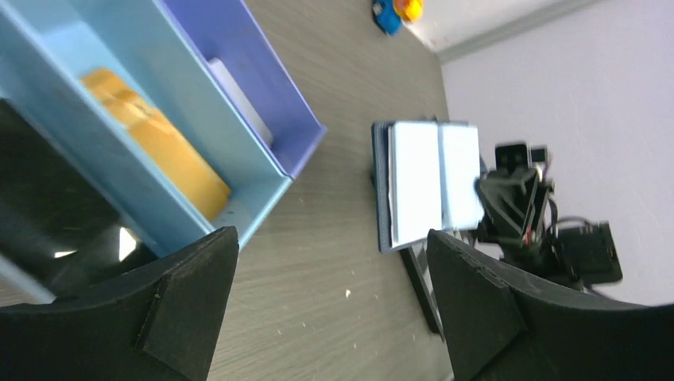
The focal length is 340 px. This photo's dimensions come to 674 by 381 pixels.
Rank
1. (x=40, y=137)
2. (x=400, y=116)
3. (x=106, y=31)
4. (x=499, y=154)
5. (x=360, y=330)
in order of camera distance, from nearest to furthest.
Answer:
(x=40, y=137)
(x=106, y=31)
(x=360, y=330)
(x=499, y=154)
(x=400, y=116)

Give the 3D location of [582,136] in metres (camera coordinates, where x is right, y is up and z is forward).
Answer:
(0.528, 0.117, 0.730)

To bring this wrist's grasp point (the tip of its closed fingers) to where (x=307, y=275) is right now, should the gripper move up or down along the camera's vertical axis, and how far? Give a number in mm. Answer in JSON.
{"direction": "down", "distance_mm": 73}

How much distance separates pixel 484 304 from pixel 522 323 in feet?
0.061

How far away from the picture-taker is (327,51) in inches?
18.82

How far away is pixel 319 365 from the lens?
14.13 inches

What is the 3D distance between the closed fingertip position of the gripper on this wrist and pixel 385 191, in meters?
0.130

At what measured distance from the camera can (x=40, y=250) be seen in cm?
18.7

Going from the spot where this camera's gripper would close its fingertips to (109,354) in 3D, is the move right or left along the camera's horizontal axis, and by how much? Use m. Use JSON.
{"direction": "left", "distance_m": 0.041}

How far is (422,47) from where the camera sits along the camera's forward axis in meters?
0.818

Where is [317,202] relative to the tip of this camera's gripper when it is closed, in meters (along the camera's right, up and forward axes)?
(-0.020, 0.005, 0.254)

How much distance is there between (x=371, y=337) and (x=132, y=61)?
39.4 centimetres

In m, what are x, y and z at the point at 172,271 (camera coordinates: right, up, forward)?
(-0.045, -0.022, 0.092)

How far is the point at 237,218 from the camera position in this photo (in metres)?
0.246

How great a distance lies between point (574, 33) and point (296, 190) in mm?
762

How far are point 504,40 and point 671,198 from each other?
0.484m

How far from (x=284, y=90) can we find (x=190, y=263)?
0.754 feet

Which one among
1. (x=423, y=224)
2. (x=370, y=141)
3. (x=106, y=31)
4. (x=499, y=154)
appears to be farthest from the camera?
(x=370, y=141)

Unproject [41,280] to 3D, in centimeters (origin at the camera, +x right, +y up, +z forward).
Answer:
(-16.2, -4.9, 18.6)

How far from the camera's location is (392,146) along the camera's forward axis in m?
0.268

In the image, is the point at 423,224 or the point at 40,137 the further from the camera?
the point at 423,224

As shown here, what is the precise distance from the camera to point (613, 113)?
0.701m

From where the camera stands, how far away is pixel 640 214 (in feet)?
2.194

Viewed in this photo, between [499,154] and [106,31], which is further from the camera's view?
[499,154]

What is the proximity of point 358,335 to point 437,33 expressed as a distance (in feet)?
2.362

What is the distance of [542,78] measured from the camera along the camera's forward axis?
781 mm

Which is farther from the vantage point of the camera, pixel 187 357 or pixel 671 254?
pixel 671 254
